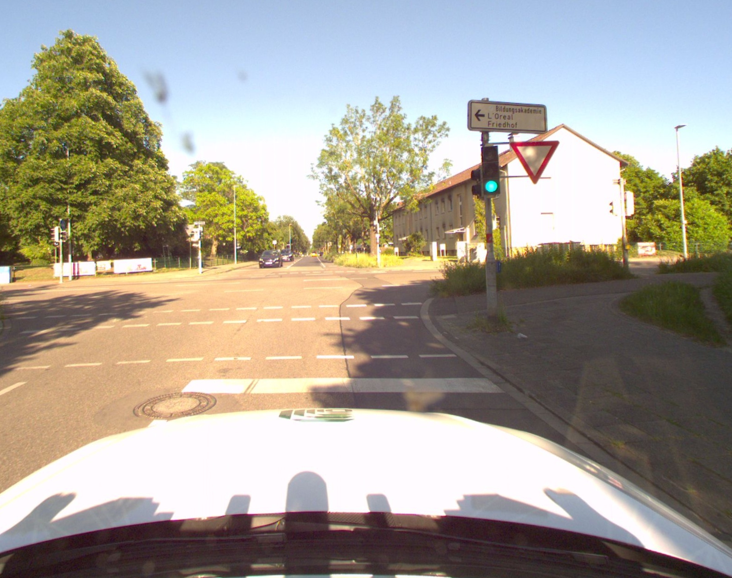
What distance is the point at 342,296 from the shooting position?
1349 centimetres

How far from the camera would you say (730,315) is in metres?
7.30

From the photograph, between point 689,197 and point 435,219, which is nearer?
point 689,197

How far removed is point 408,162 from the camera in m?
32.2

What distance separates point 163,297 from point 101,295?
342 centimetres

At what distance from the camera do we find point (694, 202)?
33.9 m

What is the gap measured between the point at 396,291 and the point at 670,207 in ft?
97.5

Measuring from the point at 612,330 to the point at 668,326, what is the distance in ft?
2.45

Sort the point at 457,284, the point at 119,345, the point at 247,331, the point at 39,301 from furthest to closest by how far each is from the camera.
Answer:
the point at 39,301 → the point at 457,284 → the point at 247,331 → the point at 119,345

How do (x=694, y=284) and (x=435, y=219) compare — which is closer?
(x=694, y=284)

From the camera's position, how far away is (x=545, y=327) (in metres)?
7.66

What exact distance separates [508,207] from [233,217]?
2819 centimetres

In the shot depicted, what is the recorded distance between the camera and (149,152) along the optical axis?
1179 inches

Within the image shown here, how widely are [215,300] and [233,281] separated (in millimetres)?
7759

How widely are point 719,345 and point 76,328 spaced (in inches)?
423

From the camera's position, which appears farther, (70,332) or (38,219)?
(38,219)

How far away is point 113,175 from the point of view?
2656 cm

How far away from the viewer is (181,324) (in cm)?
900

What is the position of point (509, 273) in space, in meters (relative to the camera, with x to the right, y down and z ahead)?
(3.83, -0.48, 12.95)

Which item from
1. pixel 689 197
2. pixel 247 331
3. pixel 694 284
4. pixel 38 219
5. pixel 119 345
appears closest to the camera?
pixel 119 345

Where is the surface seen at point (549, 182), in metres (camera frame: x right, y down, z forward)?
(14.04, -8.35, 36.41)

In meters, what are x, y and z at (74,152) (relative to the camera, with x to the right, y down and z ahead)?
(-21.05, -9.59, 29.00)

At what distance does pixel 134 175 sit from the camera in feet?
88.7
